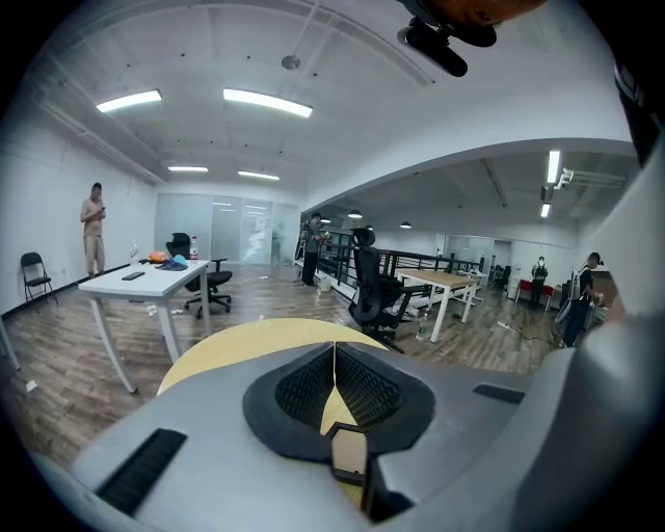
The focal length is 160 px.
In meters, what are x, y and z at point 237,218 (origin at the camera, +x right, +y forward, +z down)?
(-3.337, 4.814, -1.618)

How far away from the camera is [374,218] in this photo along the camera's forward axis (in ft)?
22.794

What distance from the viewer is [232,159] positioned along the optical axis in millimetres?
4163

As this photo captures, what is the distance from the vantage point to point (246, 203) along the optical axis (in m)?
4.880

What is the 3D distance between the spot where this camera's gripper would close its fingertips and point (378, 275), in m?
1.134

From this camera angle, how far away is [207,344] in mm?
356

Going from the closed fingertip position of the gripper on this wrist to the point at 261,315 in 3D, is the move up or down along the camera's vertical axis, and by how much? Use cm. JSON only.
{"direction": "down", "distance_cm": 61.2}

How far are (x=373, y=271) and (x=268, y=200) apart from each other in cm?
543.3

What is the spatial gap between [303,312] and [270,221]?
435.8 centimetres

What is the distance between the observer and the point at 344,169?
3162 mm

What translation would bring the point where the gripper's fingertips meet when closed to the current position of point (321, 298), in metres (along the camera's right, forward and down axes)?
(-0.235, 2.727, 0.561)

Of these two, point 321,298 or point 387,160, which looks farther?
point 321,298

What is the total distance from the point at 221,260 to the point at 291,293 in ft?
4.483

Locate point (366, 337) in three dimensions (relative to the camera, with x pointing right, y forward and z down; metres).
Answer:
(0.117, 0.534, 0.261)

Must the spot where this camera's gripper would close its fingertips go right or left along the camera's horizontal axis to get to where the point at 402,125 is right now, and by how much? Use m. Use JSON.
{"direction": "right", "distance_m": 0.994}

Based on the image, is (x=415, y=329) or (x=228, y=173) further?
(x=228, y=173)

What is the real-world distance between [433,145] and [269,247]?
5502mm

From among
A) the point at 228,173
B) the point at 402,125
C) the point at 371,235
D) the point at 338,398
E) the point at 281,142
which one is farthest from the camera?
the point at 228,173

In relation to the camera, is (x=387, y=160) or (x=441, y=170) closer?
(x=387, y=160)

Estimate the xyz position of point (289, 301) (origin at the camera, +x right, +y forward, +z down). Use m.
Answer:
(-0.740, 2.515, 0.607)

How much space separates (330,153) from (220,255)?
475.2cm

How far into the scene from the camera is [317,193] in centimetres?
454.9

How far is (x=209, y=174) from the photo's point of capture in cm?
402.7

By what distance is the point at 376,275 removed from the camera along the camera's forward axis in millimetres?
1196

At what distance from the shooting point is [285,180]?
5.330 meters

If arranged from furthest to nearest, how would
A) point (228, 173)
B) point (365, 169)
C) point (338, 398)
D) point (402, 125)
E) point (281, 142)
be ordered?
point (228, 173)
point (281, 142)
point (365, 169)
point (402, 125)
point (338, 398)

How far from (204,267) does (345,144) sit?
146.11 inches
